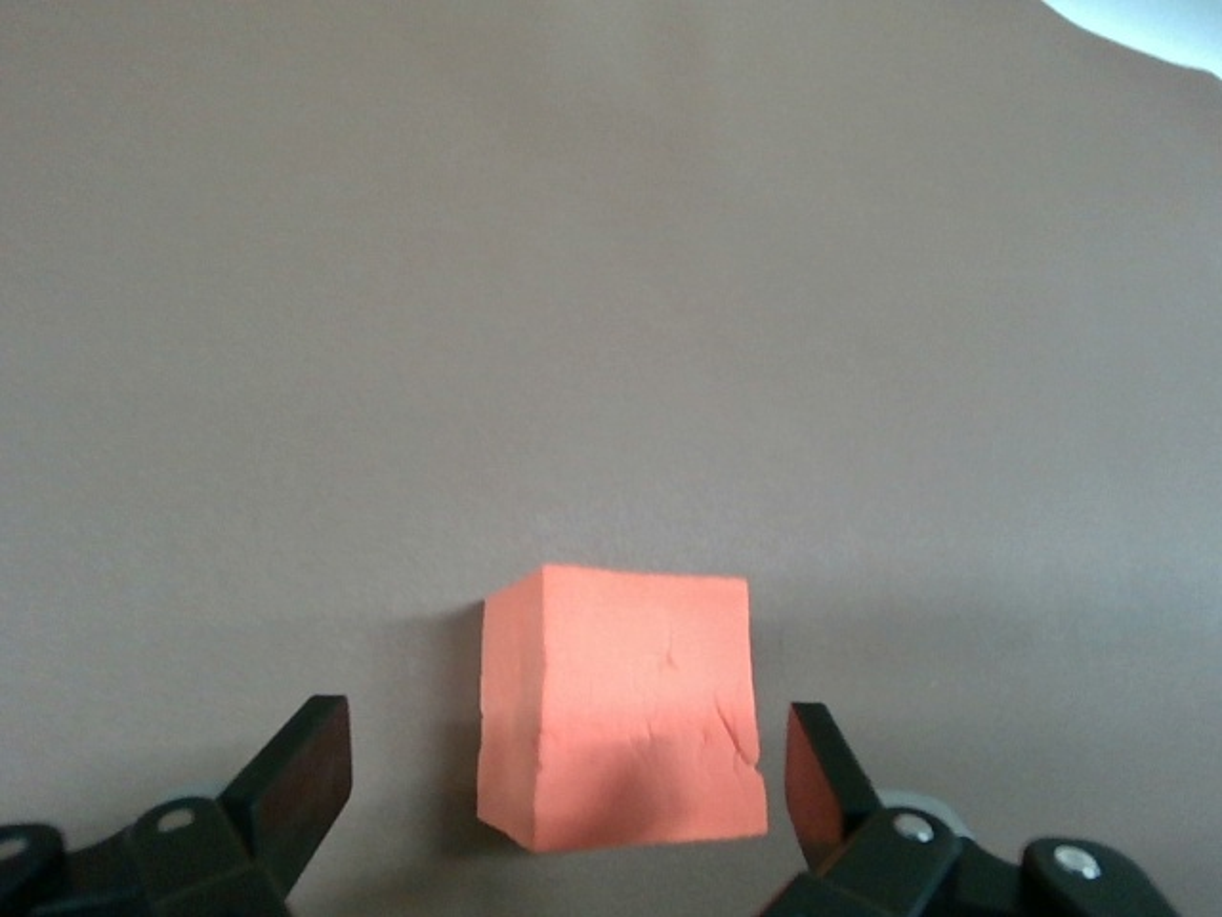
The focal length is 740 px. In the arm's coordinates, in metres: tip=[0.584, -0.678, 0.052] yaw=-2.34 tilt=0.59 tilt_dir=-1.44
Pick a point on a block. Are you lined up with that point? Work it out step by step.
Block: pixel (617, 696)
Where the gripper would land: (570, 746)
Gap right in the image ≈ 0.009 m
Gap up in the image ≈ 0.011 m
Image right, in the arm's axes = (cos(yaw), sin(yaw)) = (cos(-2.34), sin(-2.34)) = (-0.696, -0.718)
Image up, in the arm's axes = (-sin(yaw), cos(yaw)) = (0.718, -0.696)
Move = gap right * image right + gap up * image up = 0.009 * (-0.696, -0.718) + 0.011 * (0.718, -0.696) = (0.002, -0.014) m
Goal = tip + move = (0.584, -0.678) + (0.002, -0.014) = (0.586, -0.692) m
Distance to move = sqrt(0.002^2 + (-0.014)^2) = 0.014 m
Lined up (within 0.02 m)? 0.014 < 0.02, so yes
